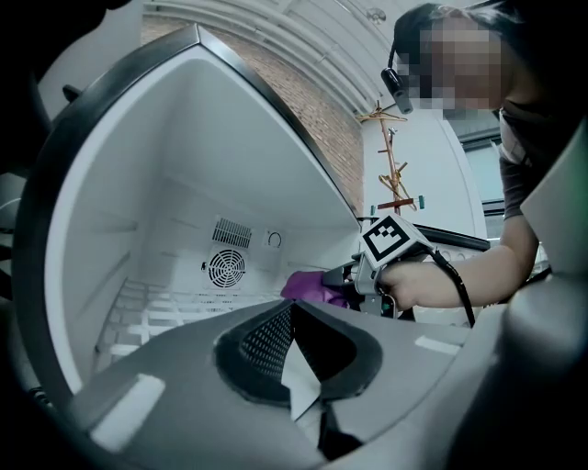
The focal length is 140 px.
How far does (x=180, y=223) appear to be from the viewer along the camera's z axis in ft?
0.674

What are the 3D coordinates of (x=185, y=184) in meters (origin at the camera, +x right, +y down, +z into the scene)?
(-0.194, -0.087, 0.205)

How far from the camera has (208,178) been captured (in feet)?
0.660

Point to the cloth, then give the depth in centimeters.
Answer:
(308, 285), 27.7 centimeters

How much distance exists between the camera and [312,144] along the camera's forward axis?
0.128m

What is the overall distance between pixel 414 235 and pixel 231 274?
0.324 metres

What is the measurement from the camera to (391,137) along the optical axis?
0.688 metres

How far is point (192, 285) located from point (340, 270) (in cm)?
27.3

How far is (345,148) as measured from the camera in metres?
1.377

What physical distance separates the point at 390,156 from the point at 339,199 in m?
0.831

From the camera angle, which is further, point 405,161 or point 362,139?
point 362,139

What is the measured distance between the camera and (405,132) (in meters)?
1.173

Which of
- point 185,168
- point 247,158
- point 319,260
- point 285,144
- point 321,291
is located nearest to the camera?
point 285,144

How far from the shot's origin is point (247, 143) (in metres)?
0.121

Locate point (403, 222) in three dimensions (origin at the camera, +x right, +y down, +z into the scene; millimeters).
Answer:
(144, -14, 153)

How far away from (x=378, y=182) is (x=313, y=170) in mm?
1665

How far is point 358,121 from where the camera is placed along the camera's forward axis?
173.1 cm

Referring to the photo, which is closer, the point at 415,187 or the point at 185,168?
the point at 185,168
